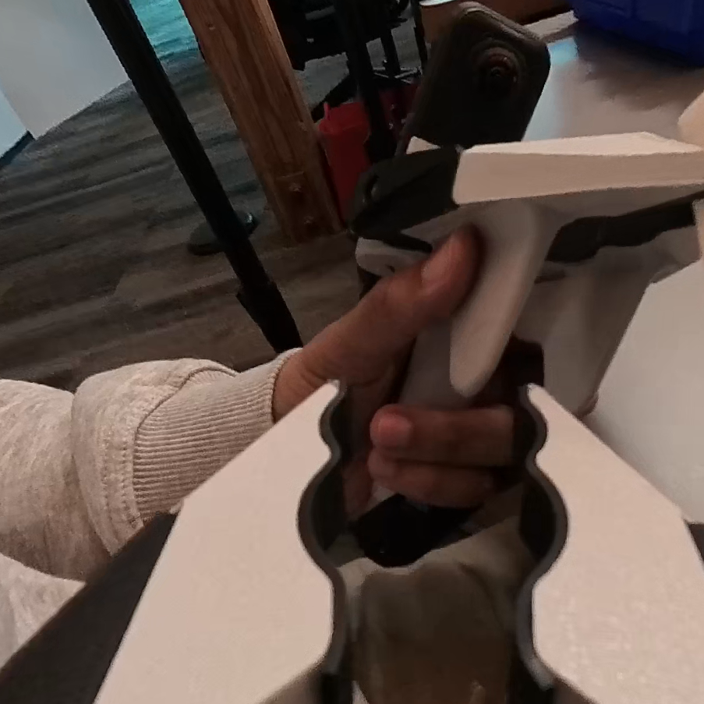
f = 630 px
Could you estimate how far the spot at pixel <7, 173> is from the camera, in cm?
Maybe 401.0 centimeters.

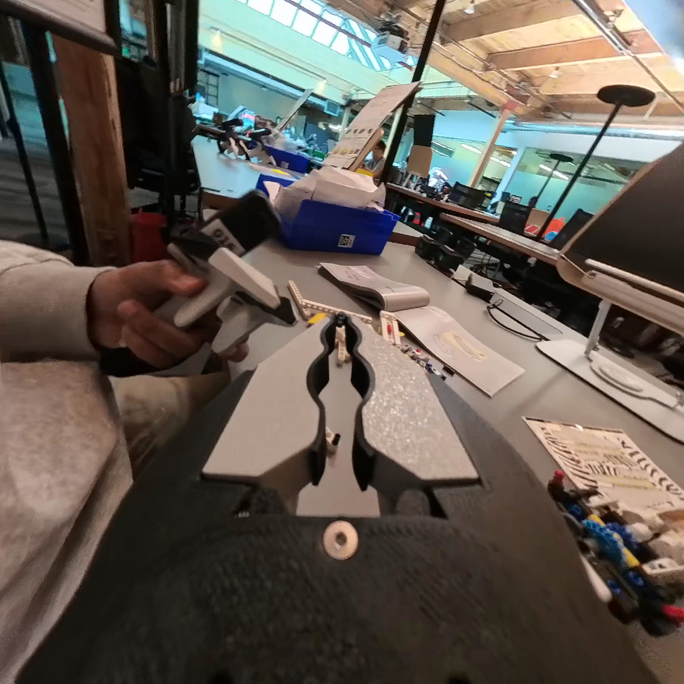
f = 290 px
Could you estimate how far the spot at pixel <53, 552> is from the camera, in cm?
Maybe 14.1 centimeters.

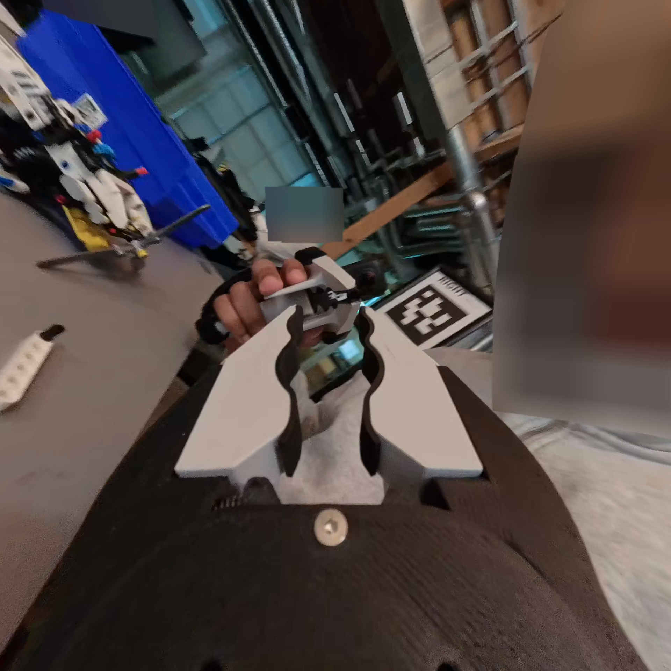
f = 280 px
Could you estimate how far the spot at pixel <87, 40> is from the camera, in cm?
Maybe 36.7 centimeters.

